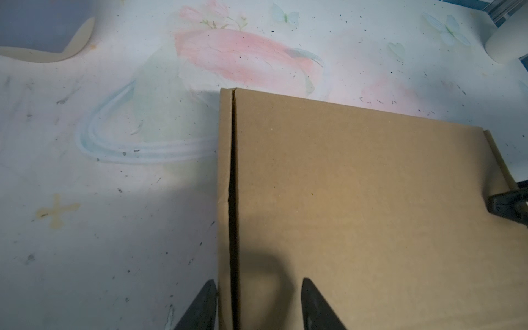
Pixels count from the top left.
(1) Robot, how far are your fingertips from the lid located at (371, 199)?
Solution: The lid located at (371, 199) is 102 mm away.
